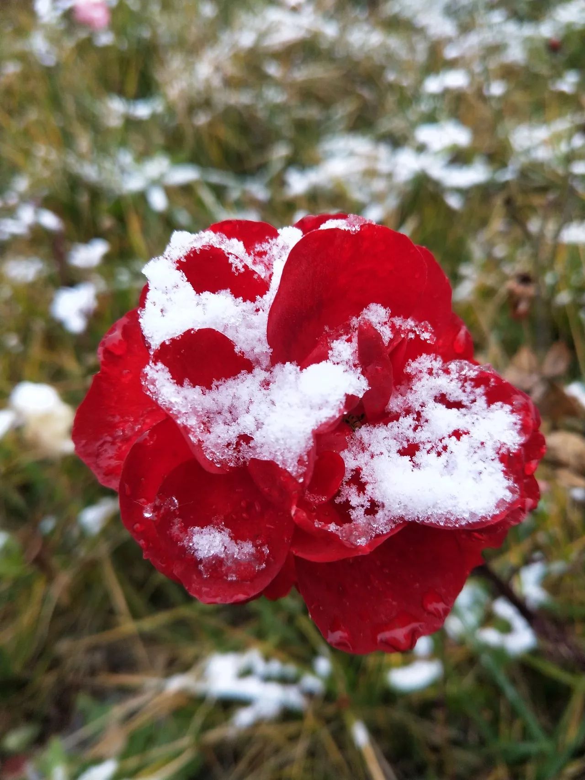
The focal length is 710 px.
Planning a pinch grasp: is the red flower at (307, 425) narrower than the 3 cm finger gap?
No.
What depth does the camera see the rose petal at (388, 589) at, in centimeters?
Estimated at 11.5 cm.
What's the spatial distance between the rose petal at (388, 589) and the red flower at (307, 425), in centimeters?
Best guess: 3.1 cm.
